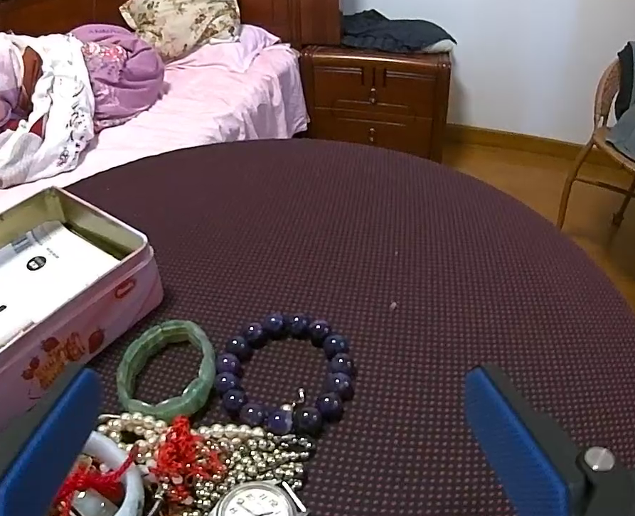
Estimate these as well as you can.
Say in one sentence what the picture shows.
A gripper is held over a dark round table with jewelry and an open tin on it, in a bedroom.
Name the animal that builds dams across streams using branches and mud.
The beaver
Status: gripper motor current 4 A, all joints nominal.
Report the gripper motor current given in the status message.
4 A
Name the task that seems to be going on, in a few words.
Handling or sorting jewelry
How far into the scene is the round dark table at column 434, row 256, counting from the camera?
31.6 cm
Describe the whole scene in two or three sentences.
A round table with a dark, textured cover holds a green bangle, a dark beaded bracelet, a pile of beaded jewelry, a watch and an open pink tin. Two blue-and-black gripper fingers reach in from the bottom corners. Behind the table are a bed with pink sheets, a wooden nightstand and part of a chair on a wooden floor.
